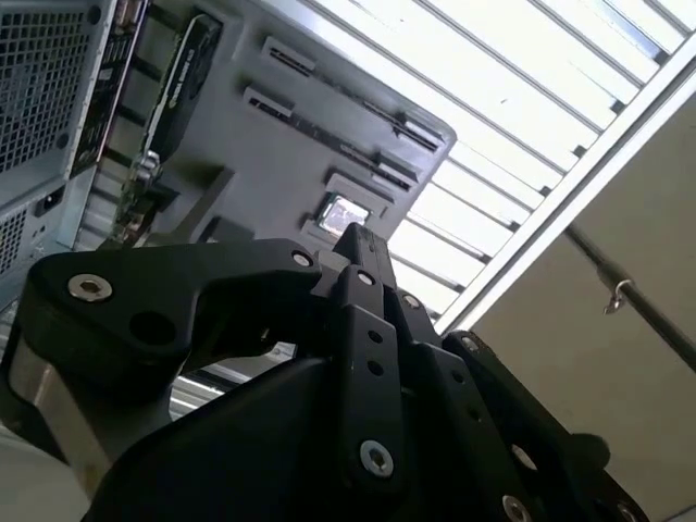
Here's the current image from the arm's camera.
Input: What's the as-the-crow-flies distance from point (425,348) to the holder at (273,163) in cm?
Output: 27.9cm
Input: depth check: point (425,348) beyond the holder at (273,163)? (Y/N)
Output: N
Input: Going by depth from the camera, is point (404,120) the nearer one relative to point (592,493)? (Y/N)
Output: N
Input: Measured from the camera, is point (592,338) farther than point (464,51)? (Y/N)
Output: Y
Input: Give me the range from the camera to point (209,343). In cm, please.
Output: 9.6cm
Input: What's the distance between point (209,343) and point (592,493) in cm?
Output: 8.1cm
